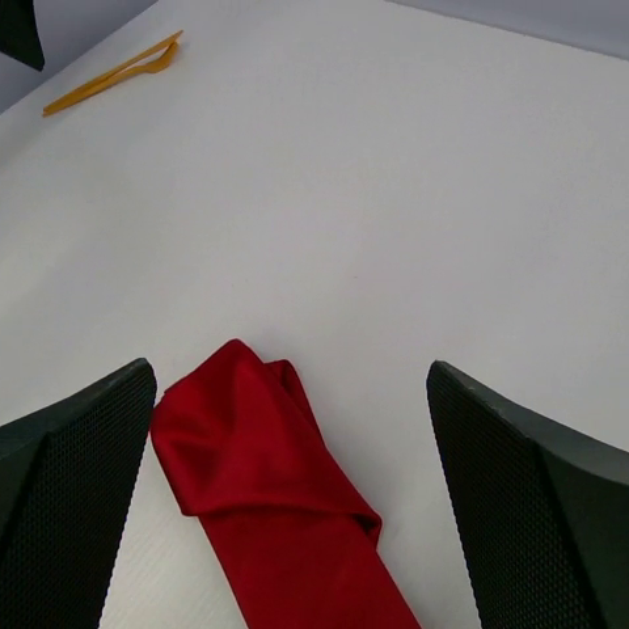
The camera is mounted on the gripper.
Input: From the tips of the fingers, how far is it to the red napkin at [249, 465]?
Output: 18.5 cm
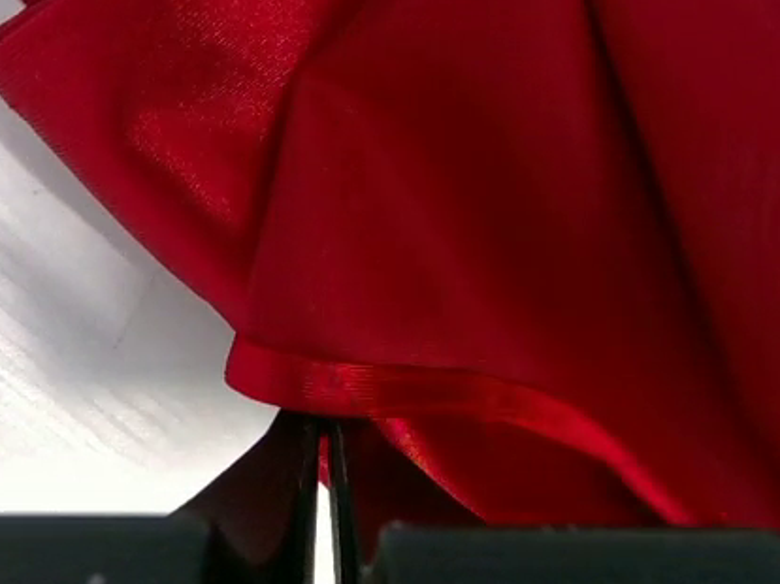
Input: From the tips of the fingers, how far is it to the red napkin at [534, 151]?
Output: 6.2 cm
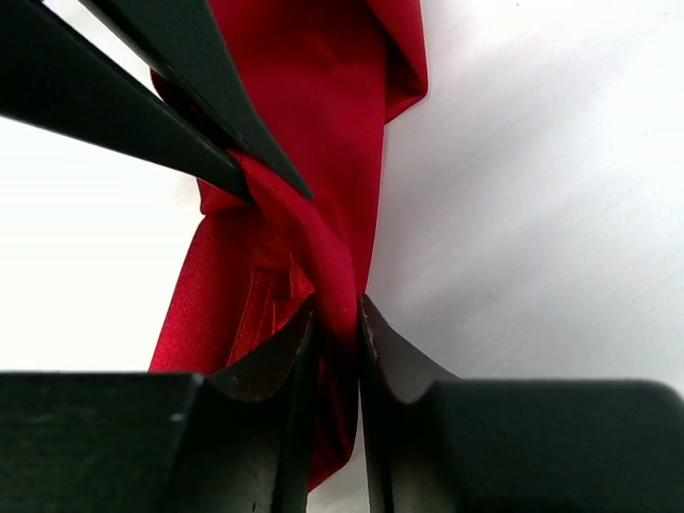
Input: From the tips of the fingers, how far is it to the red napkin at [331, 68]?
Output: 9.5 cm
